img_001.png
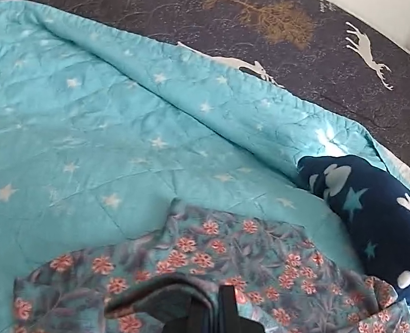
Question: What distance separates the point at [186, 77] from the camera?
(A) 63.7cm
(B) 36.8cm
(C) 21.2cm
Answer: (A) 63.7cm

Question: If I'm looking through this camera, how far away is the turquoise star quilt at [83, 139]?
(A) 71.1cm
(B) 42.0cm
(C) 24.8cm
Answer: (B) 42.0cm

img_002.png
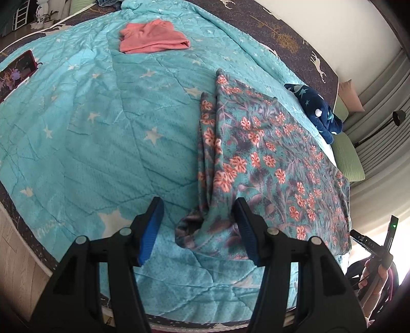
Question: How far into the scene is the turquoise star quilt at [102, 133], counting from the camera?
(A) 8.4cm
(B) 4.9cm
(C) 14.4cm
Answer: (C) 14.4cm

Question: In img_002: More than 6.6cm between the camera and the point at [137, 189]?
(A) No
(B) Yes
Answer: (B) Yes

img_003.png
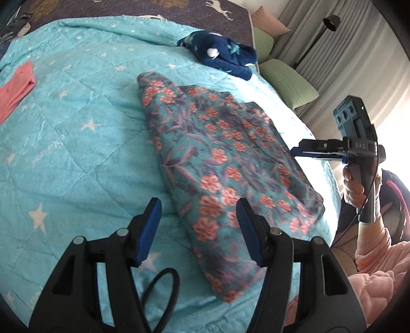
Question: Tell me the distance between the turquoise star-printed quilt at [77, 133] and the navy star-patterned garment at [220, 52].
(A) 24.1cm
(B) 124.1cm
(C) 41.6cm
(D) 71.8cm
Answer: (C) 41.6cm

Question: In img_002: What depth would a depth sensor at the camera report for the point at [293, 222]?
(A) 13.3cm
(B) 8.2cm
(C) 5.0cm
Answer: (A) 13.3cm

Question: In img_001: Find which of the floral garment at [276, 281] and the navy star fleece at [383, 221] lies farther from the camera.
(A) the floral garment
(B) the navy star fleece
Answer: (B) the navy star fleece

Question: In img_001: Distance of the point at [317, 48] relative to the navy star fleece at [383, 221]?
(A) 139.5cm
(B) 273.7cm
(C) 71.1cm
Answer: (C) 71.1cm

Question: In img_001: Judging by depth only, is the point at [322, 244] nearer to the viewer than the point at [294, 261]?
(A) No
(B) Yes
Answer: (A) No

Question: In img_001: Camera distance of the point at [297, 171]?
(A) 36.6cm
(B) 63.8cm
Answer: (B) 63.8cm

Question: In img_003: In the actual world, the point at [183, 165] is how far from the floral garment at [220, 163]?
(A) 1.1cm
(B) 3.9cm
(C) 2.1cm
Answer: (B) 3.9cm

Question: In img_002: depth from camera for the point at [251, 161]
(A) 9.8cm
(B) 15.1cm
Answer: (B) 15.1cm

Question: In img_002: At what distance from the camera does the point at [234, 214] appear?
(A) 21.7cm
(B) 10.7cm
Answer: (B) 10.7cm

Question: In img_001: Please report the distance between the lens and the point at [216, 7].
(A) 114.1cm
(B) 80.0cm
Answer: (B) 80.0cm

